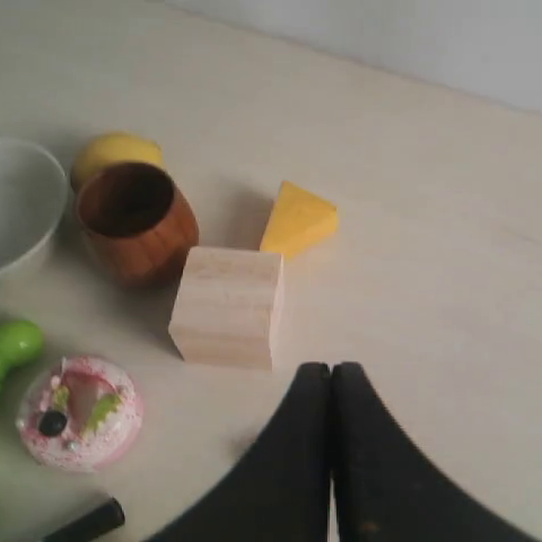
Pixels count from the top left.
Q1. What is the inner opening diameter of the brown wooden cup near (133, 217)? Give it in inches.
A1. 2.3

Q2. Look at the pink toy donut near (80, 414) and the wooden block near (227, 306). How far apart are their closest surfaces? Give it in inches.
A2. 1.3

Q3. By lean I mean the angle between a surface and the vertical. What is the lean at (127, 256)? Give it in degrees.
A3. 7

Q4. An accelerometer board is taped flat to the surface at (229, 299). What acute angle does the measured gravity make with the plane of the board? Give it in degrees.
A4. 90

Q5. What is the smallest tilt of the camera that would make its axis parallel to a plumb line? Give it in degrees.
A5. 30

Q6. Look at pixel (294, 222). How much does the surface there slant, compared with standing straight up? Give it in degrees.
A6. 88

